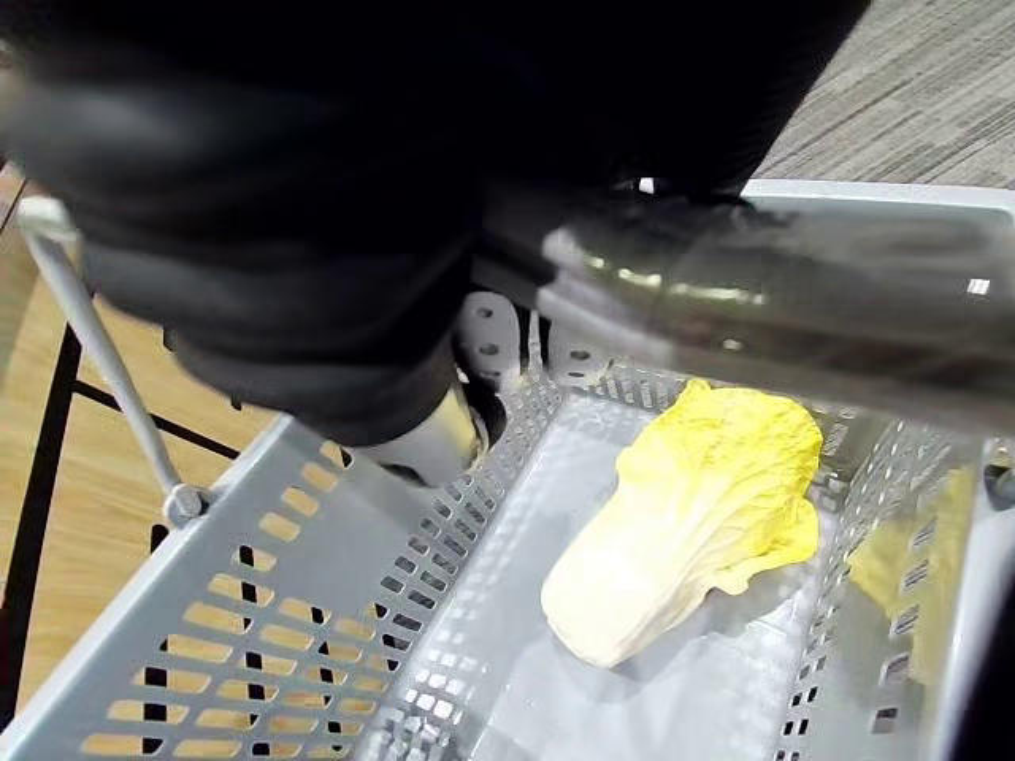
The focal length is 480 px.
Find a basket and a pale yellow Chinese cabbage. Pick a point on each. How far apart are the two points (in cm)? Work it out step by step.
Basket: at (343, 611), depth ≈ 26.1 cm
Pale yellow Chinese cabbage: at (706, 498), depth ≈ 24.5 cm
Offset in the image plane ≈ 20.2 cm
Depth offset = 26.1 - 24.5 = 1.6 cm
Distance = √(offset in the image plane² + depth offset²) = √(20.2² + 1.6²) = 20.3 cm
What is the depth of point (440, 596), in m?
0.327
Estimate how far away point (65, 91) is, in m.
0.042
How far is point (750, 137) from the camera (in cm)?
6.4
